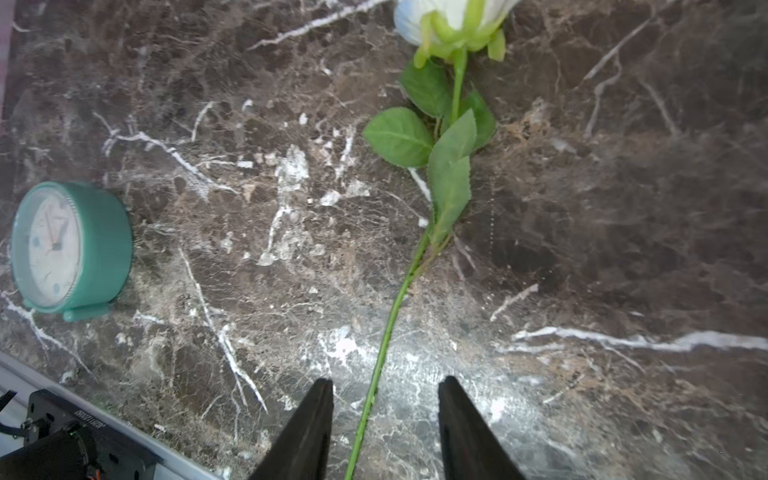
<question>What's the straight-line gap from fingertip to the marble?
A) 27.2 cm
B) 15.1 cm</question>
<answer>B)</answer>
